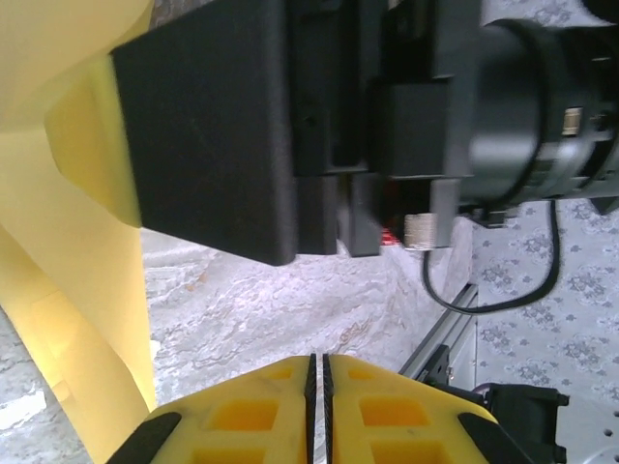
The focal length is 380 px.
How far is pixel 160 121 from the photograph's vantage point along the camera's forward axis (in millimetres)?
77

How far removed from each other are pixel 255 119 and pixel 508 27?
82mm

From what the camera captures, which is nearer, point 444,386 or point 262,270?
point 262,270

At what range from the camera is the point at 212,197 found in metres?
0.083

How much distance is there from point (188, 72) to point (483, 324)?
28.51 inches

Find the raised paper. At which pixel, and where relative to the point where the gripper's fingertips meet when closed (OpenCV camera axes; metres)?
[88, 291], offset (-0.079, -0.015, 0.037)

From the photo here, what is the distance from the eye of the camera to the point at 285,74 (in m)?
0.079

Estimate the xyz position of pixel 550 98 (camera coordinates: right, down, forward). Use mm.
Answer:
(63, -36, 100)

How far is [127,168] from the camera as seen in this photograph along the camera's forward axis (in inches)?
3.17

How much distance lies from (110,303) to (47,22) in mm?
93

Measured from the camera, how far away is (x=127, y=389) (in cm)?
14.4

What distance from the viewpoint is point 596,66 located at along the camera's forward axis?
10.4 cm

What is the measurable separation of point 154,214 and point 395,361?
0.336 meters

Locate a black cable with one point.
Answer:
[548,288]

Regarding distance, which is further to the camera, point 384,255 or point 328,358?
point 384,255

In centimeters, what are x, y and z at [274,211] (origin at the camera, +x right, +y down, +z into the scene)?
(-0.9, -0.5, 8.5)

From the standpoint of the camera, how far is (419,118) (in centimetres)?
7.7

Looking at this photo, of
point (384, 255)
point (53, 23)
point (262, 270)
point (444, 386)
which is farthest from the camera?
point (444, 386)

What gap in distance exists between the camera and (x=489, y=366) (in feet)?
2.273
